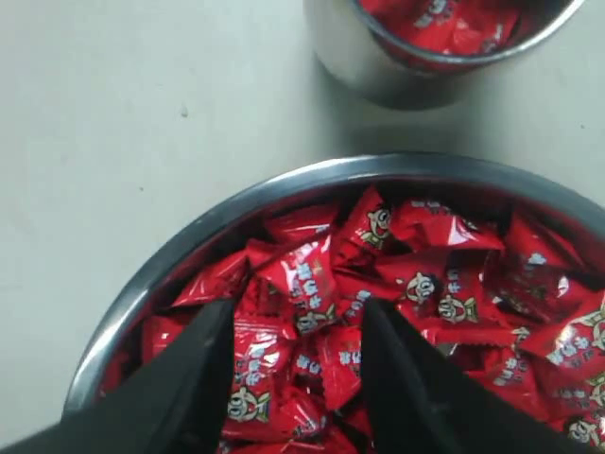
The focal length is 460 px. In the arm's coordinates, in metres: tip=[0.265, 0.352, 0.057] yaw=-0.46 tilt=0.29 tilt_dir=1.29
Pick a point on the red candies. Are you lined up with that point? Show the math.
Red candies: pixel (416, 285)
Spot straight below the gripper: (301, 302)
Error right in the image ≈ 0.041 m
Error up in the image ≈ 0.001 m
Image right, in the arm's axes = (cos(yaw), sin(yaw)) = (cos(-0.46), sin(-0.46)) = (0.896, -0.444)
Image up, in the arm's axes = (-sin(yaw), cos(yaw)) = (0.444, 0.896)
Move = error right × image right + error up × image up = 0.041 × (0.896, -0.444) + 0.001 × (0.444, 0.896) = (0.037, -0.017) m
New position = tip + move = (0.265, 0.352) + (0.037, -0.017) = (0.302, 0.335) m
Length of the move = √(0.037² + (-0.017)²) = 0.041 m
Lined up (within 0.02 m)? 0.041 ≥ 0.02, so no
